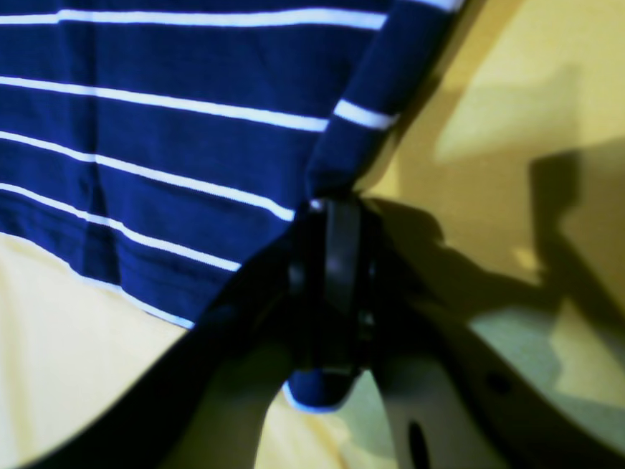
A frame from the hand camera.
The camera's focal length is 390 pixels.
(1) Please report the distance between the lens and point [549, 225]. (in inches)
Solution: 3.7 inches
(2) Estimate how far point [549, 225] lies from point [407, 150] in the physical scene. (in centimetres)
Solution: 4.1 centimetres
